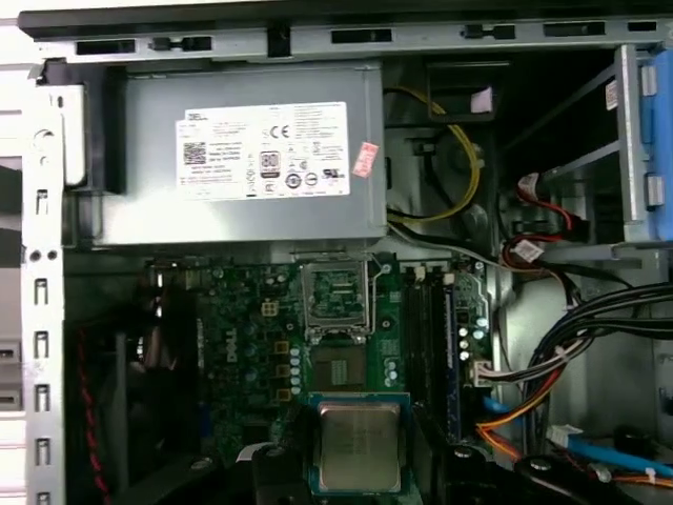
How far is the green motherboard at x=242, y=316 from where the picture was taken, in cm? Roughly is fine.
roughly 33 centimeters

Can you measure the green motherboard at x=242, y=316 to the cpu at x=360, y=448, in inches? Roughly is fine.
roughly 8 inches

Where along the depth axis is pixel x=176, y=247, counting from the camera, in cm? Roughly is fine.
roughly 22 centimeters

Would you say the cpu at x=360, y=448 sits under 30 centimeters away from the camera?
yes

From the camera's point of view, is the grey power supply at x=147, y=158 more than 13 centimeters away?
yes

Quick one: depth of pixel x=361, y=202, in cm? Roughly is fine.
roughly 19 centimeters

